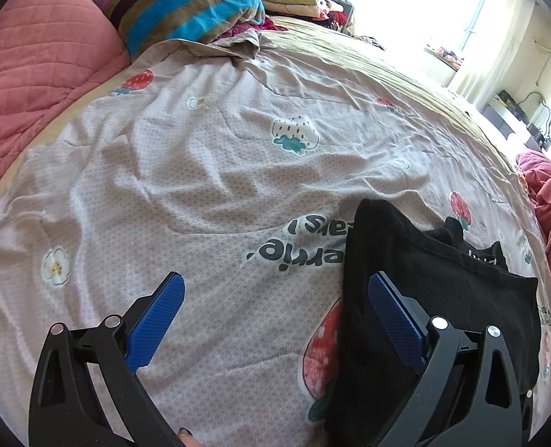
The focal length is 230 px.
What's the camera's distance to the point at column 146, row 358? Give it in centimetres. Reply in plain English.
Looking through the camera, the point at column 146, row 358 is about 6.5 cm away.
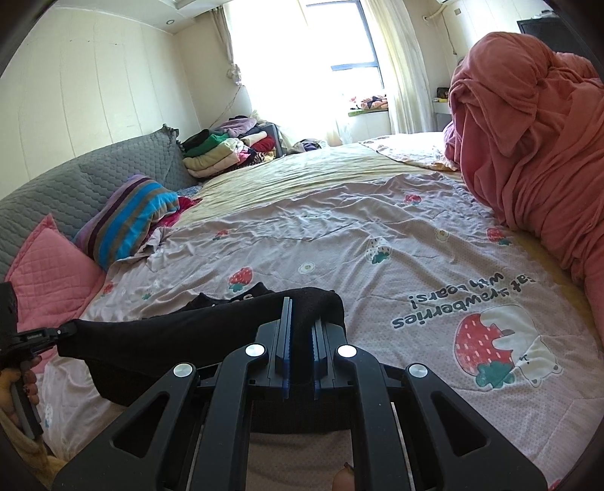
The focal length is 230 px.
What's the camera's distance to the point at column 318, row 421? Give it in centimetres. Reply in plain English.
Looking through the camera, the point at column 318, row 421 is about 19.5 cm away.
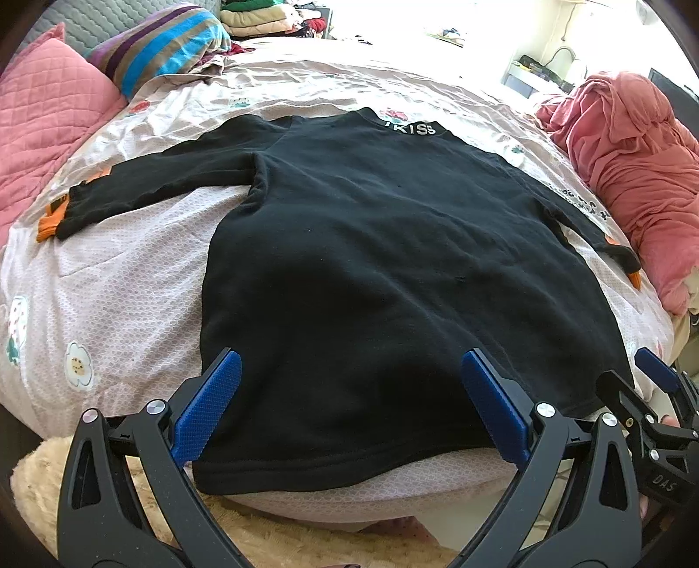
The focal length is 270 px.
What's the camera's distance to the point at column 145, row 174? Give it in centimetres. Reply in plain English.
Looking through the camera, the point at column 145, row 174 is about 23.9 cm away.
